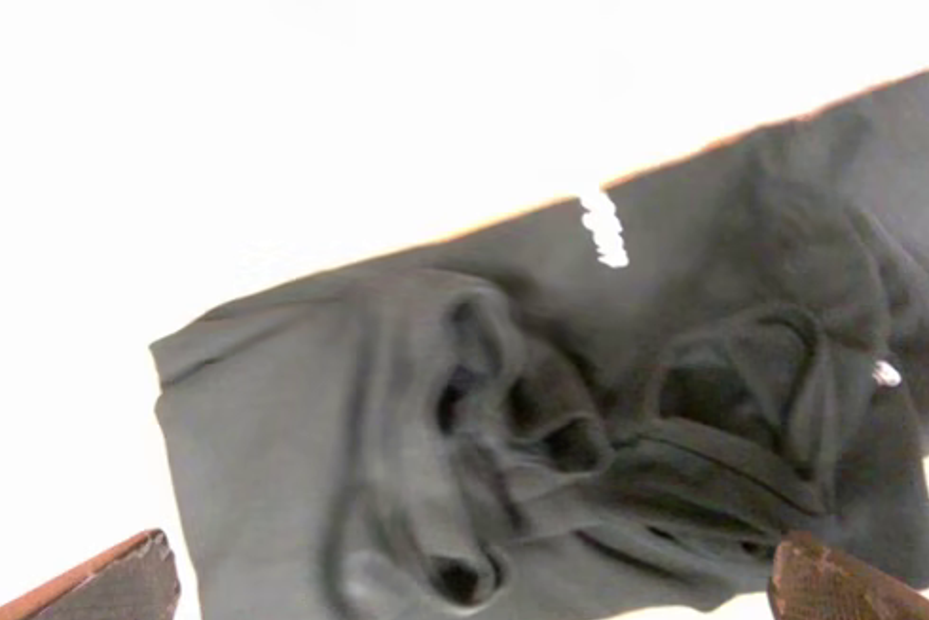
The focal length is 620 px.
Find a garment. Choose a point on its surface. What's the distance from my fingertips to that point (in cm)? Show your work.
Where the fingertips would meet: at (472, 560), depth: about 9.5 cm
Garment: at (509, 437), depth: about 26.1 cm
Forward = object depth - fingertip depth = 26.1 - 9.5 = 16.6 cm
Right of the fingertips: about 1.4 cm
Down from the fingertips: about 0.6 cm
Total distance = sqrt(forward^2 + right^2 + down^2) = sqrt(16.6^2 + 1.4^2 + 0.6^2) = 16.7 cm
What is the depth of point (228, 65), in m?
0.262
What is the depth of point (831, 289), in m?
0.288
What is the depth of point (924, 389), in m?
0.304
